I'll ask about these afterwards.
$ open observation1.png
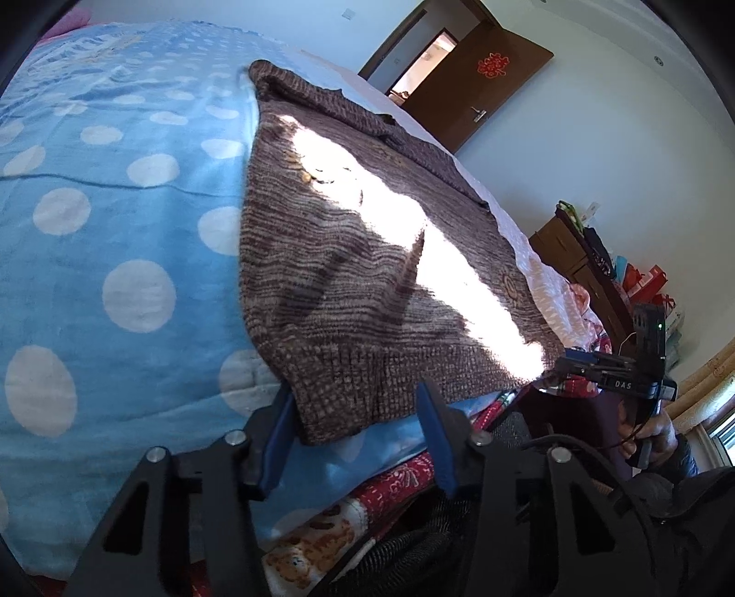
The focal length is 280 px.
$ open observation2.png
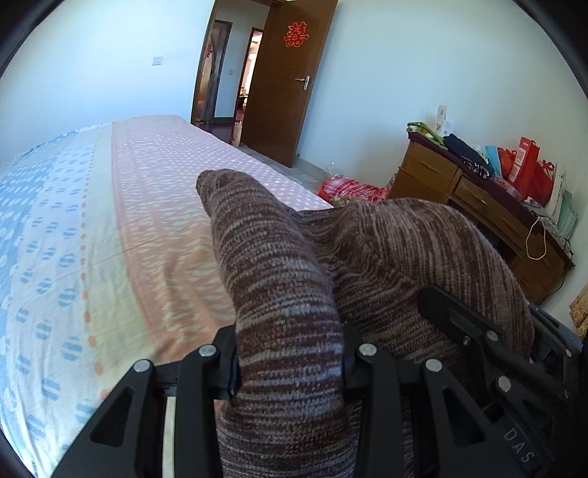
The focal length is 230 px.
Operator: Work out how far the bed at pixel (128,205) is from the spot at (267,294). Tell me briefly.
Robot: About 32.6 cm.
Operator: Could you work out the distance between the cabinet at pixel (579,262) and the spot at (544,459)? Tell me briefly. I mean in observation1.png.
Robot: Estimated: 154.2 cm.
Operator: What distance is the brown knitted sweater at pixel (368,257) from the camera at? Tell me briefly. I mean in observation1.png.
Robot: 16.4 cm from the camera.
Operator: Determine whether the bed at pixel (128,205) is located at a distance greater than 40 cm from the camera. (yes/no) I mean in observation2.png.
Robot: No
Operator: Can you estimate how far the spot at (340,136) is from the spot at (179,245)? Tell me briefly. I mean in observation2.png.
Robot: 199.5 cm
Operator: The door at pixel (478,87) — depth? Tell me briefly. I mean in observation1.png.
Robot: Roughly 179.1 cm from the viewpoint.
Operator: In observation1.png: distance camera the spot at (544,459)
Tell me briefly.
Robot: Around 6.3 cm.
